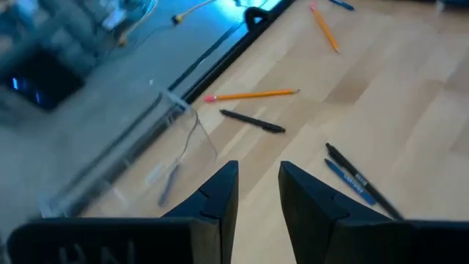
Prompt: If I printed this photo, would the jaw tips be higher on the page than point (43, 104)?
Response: no

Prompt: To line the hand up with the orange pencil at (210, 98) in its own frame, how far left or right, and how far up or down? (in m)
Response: left by 0.068 meters, down by 0.047 meters

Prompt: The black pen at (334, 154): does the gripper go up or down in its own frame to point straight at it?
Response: down

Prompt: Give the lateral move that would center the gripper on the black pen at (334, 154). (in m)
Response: right by 0.136 meters

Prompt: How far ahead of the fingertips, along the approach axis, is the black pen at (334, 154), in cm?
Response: 22.9 centimeters

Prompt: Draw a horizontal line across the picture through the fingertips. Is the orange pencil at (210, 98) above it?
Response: yes

